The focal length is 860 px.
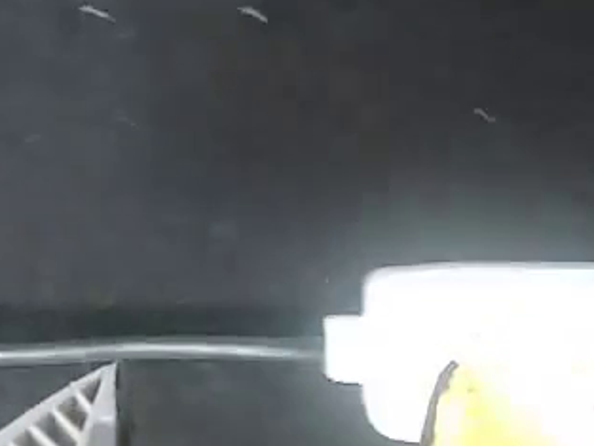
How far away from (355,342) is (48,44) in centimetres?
8.0

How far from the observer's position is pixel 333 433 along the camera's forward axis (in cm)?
17.2

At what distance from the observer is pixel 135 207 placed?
0.17 m

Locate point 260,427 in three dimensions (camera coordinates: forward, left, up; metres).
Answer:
(0.171, 0.007, -0.041)

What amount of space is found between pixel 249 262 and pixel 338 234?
0.02 metres

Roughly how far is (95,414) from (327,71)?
82 mm

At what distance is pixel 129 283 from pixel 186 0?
0.179 feet

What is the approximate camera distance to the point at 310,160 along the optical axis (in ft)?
0.55

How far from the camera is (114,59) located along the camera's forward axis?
0.16 m

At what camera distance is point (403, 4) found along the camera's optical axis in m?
0.16

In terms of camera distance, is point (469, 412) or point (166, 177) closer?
point (469, 412)

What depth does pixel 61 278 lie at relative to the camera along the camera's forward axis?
0.17 metres

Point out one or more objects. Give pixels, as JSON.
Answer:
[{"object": "white outlet socket", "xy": [522, 357]}]

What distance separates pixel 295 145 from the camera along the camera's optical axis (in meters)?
0.17

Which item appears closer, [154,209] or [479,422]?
[479,422]

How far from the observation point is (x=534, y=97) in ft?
0.55

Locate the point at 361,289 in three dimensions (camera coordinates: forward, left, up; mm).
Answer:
(169, -12, -13)

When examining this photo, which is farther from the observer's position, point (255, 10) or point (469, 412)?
point (255, 10)
